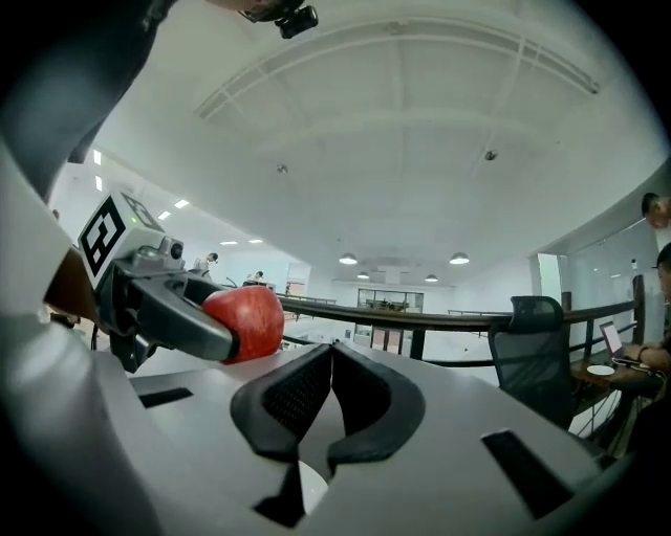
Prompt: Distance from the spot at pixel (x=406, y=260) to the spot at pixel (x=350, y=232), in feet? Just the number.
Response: 8.8

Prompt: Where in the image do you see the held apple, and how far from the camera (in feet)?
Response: (x=253, y=324), 0.4 feet

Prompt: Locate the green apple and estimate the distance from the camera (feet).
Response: Green apple not found

